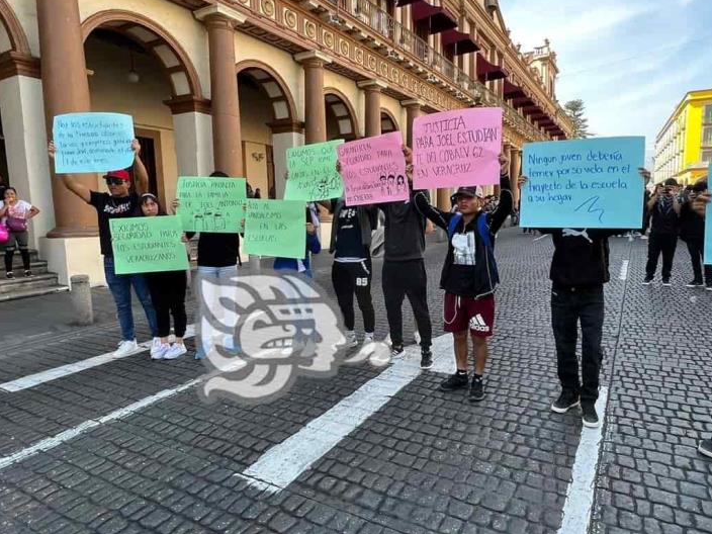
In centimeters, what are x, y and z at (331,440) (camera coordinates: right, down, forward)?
(-16, 122, 331)

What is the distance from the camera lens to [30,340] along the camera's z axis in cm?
629

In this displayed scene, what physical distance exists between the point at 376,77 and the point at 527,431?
16.7 metres

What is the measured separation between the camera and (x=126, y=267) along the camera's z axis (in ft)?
16.6

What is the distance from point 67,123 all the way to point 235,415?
3669mm

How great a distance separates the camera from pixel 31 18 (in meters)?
9.00

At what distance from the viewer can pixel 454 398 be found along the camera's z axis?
388 centimetres

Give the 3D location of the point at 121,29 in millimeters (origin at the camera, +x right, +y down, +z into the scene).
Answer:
(-5132, -5267, 10840)

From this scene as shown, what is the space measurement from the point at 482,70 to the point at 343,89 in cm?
1540

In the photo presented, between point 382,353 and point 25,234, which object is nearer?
point 382,353

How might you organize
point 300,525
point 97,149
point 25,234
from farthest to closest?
1. point 25,234
2. point 97,149
3. point 300,525

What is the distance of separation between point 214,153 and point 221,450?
10.0m

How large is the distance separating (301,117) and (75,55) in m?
7.05

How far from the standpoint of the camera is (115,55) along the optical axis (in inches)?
562

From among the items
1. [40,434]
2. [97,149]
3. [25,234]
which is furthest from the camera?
[25,234]

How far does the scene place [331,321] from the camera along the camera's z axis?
6.39m

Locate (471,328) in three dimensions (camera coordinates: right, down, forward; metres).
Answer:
(0.96, 0.50, 3.75)

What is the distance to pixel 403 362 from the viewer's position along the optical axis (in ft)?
16.0

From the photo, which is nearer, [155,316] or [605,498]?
[605,498]

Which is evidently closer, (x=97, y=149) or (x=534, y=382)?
(x=534, y=382)

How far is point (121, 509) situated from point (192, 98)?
10774mm

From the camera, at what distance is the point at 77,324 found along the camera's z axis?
698cm

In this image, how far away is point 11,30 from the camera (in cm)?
871
